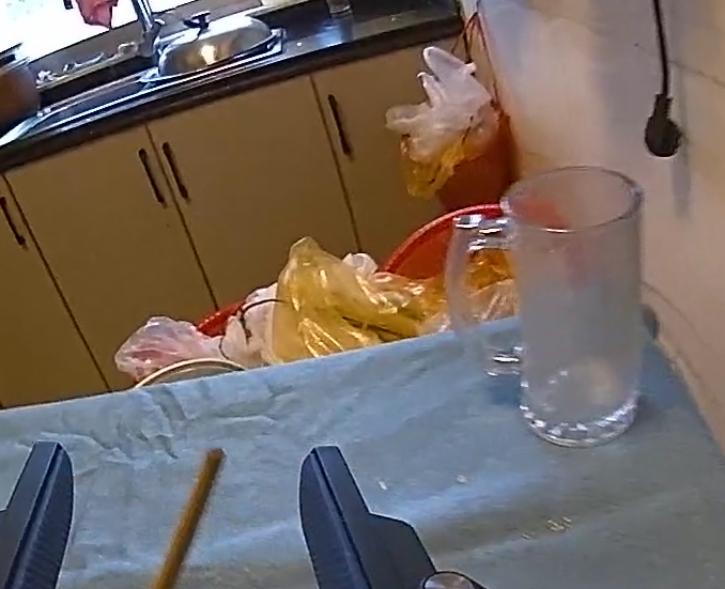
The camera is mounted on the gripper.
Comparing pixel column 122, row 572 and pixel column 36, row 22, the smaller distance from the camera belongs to pixel column 122, row 572.
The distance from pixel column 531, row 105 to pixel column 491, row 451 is 72 cm.
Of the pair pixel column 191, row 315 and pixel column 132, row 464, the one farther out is pixel column 191, row 315.
